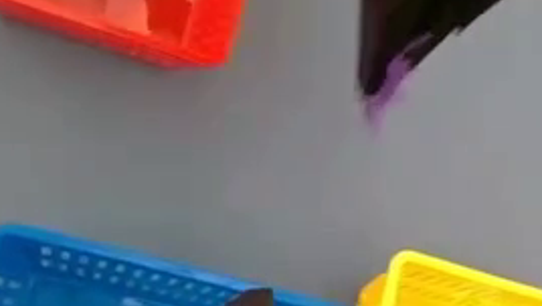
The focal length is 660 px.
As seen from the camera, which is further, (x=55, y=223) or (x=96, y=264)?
(x=55, y=223)

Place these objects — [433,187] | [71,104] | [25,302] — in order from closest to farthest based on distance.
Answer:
[25,302] → [71,104] → [433,187]

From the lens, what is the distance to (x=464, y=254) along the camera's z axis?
1.173ft

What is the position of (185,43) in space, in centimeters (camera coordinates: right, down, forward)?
(-4.0, -5.2, 33.1)

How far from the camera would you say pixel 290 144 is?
34.2 centimetres

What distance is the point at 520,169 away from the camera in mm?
380

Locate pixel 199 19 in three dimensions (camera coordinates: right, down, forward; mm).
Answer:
(-33, -63, 326)

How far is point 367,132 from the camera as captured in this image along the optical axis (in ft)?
1.17

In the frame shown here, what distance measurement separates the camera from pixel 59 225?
302 millimetres

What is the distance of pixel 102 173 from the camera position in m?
0.31

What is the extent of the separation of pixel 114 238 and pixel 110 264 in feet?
0.17

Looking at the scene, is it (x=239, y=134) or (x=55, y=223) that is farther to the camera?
(x=239, y=134)

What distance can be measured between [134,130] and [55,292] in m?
0.08

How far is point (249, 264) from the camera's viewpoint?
322 mm

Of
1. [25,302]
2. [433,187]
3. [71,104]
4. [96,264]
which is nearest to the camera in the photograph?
[96,264]

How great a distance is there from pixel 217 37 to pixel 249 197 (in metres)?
0.08

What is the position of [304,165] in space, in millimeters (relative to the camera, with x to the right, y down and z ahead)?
(18, 7, 342)

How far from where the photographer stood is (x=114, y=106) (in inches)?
12.61

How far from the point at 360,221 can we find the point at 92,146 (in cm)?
13.8

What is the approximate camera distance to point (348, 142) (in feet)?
1.15

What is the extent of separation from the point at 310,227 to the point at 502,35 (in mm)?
175

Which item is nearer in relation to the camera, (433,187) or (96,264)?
(96,264)
